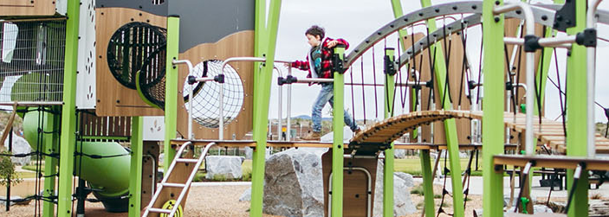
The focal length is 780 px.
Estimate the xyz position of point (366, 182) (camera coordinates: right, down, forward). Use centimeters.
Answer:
(73, 87, 919)

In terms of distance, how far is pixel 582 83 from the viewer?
4.72 metres

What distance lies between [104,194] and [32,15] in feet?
17.8

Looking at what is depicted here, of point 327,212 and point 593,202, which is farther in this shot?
point 593,202

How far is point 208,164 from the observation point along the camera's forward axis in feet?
93.9

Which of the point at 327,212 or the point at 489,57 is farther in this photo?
the point at 327,212

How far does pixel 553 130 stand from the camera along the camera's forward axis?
5.66m

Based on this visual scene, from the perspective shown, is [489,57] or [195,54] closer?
[489,57]

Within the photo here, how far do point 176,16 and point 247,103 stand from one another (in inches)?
51.1

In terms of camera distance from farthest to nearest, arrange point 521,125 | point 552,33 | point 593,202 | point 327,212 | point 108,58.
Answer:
1. point 593,202
2. point 108,58
3. point 327,212
4. point 552,33
5. point 521,125

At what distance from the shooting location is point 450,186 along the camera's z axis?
1035 inches

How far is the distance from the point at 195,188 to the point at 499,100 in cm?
1827

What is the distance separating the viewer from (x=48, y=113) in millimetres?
14349

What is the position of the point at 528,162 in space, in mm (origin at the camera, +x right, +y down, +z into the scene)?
(1363, 334, 4672)

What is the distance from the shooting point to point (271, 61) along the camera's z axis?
8.74 meters

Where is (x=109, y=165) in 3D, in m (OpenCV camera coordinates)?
(-3.63, 1.07, 15.21)

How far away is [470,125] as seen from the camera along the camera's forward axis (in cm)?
976

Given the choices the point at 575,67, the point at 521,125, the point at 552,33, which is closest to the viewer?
the point at 575,67

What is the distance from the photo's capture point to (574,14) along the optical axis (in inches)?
198

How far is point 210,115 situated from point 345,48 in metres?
1.86

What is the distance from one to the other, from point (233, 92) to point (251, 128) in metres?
0.48

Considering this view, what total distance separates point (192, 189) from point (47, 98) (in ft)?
34.8

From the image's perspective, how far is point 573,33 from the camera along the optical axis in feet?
16.4
